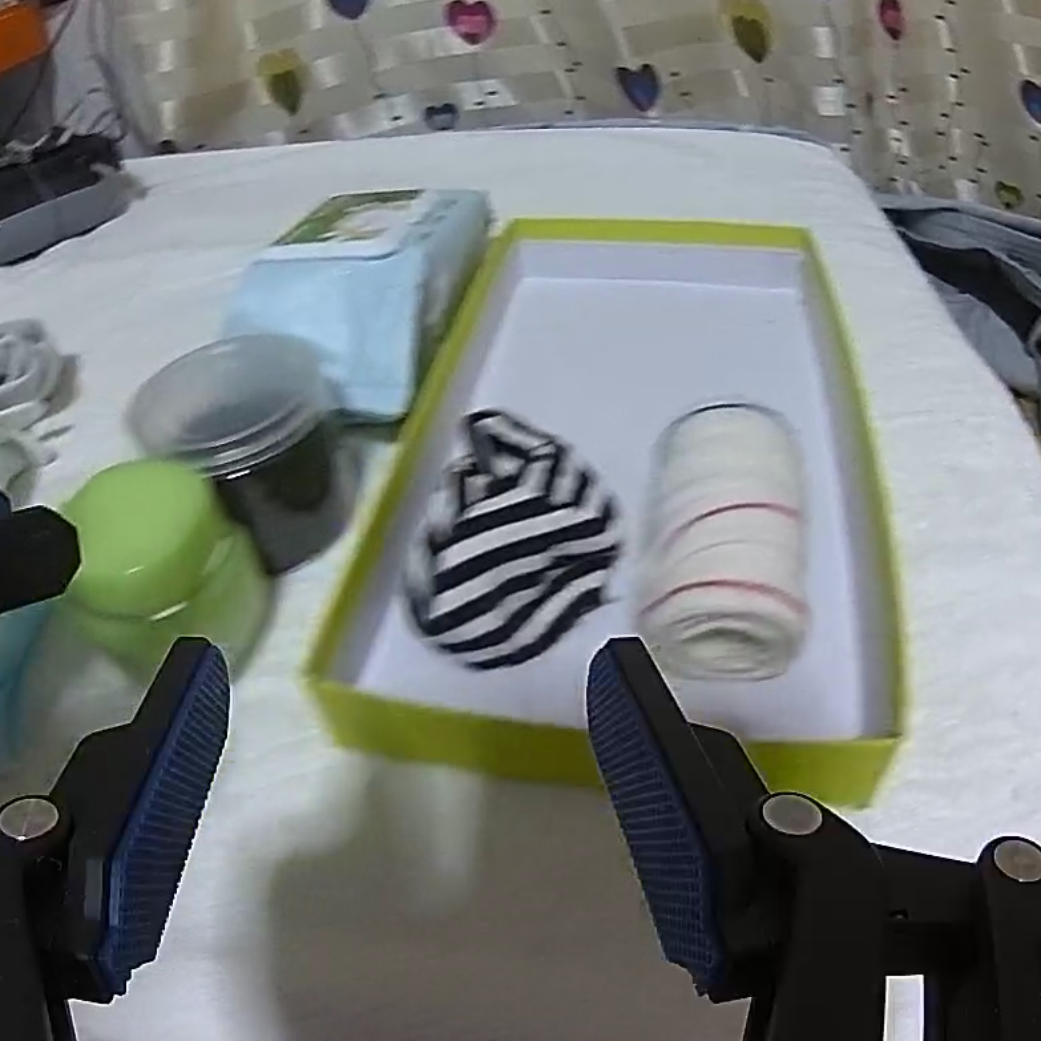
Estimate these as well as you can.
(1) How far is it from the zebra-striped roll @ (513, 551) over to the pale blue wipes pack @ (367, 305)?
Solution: 12.6 cm
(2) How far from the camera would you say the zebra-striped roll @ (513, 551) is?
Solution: 22.3 cm
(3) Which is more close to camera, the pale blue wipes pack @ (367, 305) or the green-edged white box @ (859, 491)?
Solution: The green-edged white box
